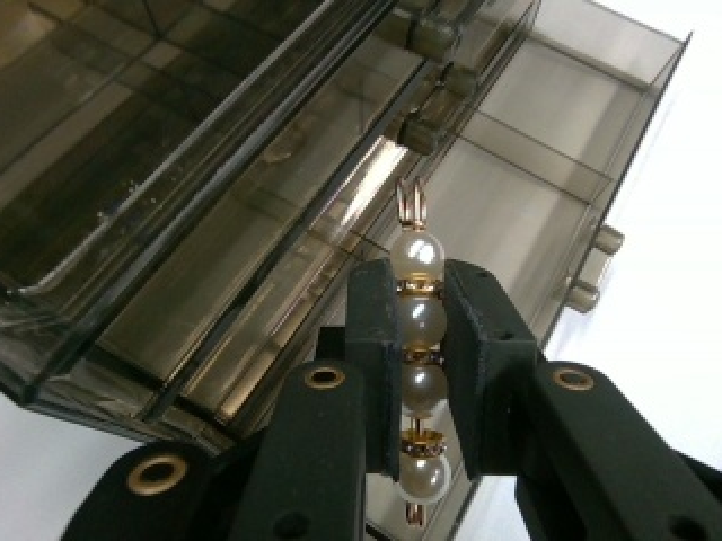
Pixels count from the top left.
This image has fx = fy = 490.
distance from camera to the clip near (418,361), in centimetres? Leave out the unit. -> 9.2
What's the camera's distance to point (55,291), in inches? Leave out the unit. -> 2.7
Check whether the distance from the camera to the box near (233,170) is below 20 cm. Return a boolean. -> true
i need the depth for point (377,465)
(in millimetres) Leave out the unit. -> 79
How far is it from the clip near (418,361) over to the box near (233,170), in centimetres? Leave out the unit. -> 4.7
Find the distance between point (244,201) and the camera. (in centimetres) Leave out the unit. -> 8.9
